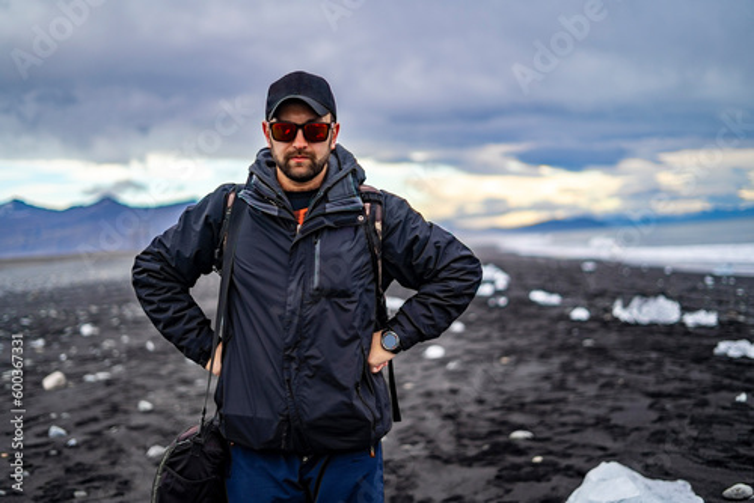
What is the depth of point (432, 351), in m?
9.621
